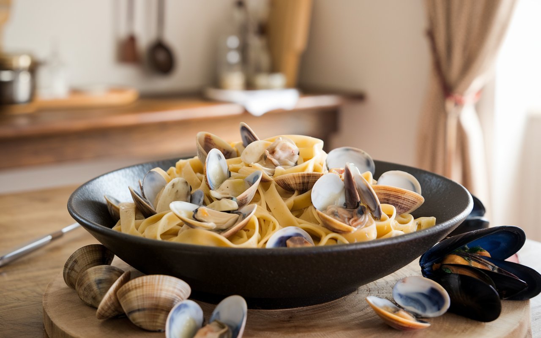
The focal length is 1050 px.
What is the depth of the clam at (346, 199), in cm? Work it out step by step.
Edges: (330, 172), (358, 228)
Actual span ≈ 3.8 cm
Apparent span = √((358 - 330)² + (228 - 172)²) = 63 px
Distance = focal length × actual span / apparent span = 1050 × 3.8 / 63 = 63.3 cm
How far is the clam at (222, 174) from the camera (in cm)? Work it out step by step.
Edges: (204, 163), (256, 190)
Actual span ≈ 3.7 cm
Apparent span = √((256 - 204)² + (190 - 163)²) = 59 px
Distance = focal length × actual span / apparent span = 1050 × 3.7 / 59 = 65.8 cm
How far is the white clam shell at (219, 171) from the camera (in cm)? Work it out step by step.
Edges: (210, 150), (220, 185)
Actual span ≈ 2.4 cm
Apparent span = √((220 - 210)² + (185 - 150)²) = 36 px
Distance = focal length × actual span / apparent span = 1050 × 2.4 / 36 = 70.0 cm
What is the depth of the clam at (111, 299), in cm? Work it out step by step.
Edges: (124, 271), (115, 316)
Actual span ≈ 2.6 cm
Apparent span = √((124 - 115)² + (316 - 271)²) = 46 px
Distance = focal length × actual span / apparent span = 1050 × 2.6 / 46 = 59.3 cm
